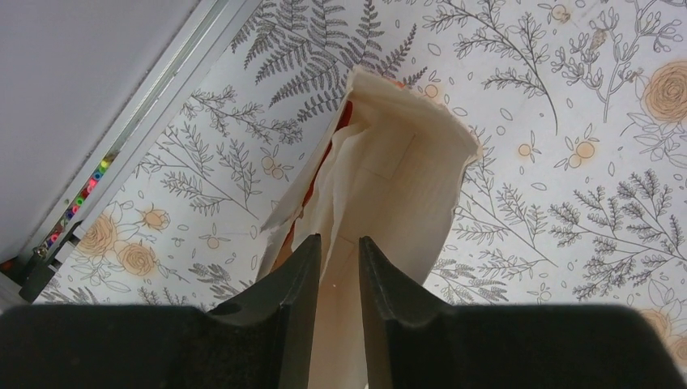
what is distance between the spot at (230, 216) and the spot at (223, 270)
Answer in centimetres. Leave out the unit.
4.5
depth of the spot at (230, 216)
Answer in centimetres. Leave out the unit.
26.2
Between the spot at (347, 19) and the spot at (54, 289), what's the distance? Answer in centimetres. Leave out the unit.
31.3
depth of the spot at (347, 19)
Answer in centimetres. Leave out the unit.
22.9
